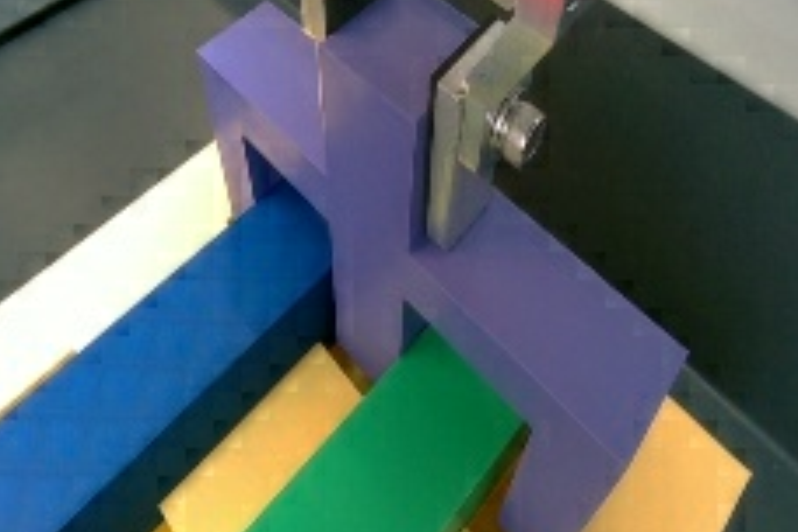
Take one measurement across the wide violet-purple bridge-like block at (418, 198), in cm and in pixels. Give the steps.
Actual size ≈ 15.5 cm
Opposite edges: (267, 6), (626, 462)
Size in the image = sqrt((626 - 267)^2 + (462 - 6)^2) = 580 px
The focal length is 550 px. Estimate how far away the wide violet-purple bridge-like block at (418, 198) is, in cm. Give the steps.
Depth = focal length * actual size / size in the image = 550 * 15.5 / 580 = 14.7 cm
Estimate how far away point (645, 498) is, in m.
0.180
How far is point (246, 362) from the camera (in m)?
0.178
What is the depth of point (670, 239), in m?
0.253
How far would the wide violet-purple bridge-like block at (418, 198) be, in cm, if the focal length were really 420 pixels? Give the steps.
Depth = focal length * actual size / size in the image = 420 * 15.5 / 580 = 11.2 cm
